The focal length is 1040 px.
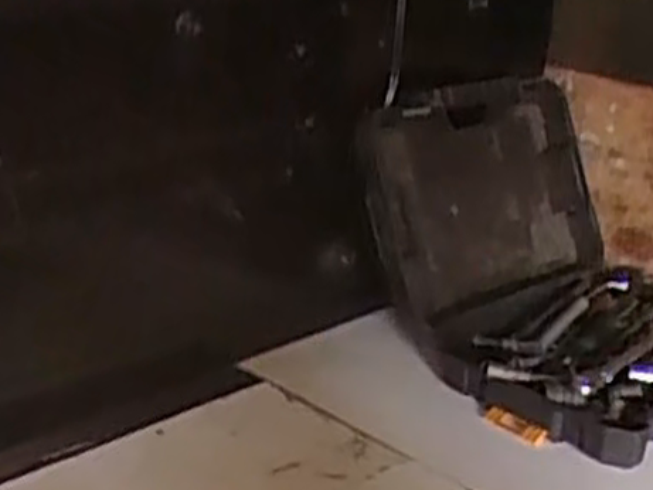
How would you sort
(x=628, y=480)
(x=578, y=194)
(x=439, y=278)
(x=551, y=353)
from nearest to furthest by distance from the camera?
(x=628, y=480), (x=551, y=353), (x=439, y=278), (x=578, y=194)

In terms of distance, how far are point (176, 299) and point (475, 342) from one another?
15.80 inches

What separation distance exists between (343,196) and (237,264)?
16.6 centimetres

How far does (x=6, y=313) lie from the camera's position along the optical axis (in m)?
1.295

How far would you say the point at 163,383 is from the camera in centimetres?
146.4

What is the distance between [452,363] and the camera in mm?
1342

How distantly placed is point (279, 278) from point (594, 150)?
57.0cm

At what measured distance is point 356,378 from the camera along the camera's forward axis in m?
1.378

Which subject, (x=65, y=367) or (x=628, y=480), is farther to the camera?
(x=65, y=367)

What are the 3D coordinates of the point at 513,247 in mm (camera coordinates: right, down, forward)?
(272, 3, 1504)

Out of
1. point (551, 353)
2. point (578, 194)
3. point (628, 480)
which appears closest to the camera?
point (628, 480)

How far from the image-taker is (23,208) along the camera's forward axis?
1.202 meters

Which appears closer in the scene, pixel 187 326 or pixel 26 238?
pixel 26 238

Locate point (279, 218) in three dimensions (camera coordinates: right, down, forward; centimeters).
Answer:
(-6.0, -3.4, 133.9)

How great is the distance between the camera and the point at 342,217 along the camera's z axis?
140.2 cm

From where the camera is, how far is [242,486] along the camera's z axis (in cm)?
116.2

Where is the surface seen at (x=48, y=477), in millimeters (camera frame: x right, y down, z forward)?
(-292, 245, 1115)

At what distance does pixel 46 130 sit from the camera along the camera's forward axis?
1150 mm

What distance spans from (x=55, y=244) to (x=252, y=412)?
1.032 feet

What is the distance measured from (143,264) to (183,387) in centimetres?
22.8

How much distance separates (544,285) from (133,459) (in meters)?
0.652

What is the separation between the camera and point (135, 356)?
4.700ft

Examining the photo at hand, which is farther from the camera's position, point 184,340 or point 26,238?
point 184,340
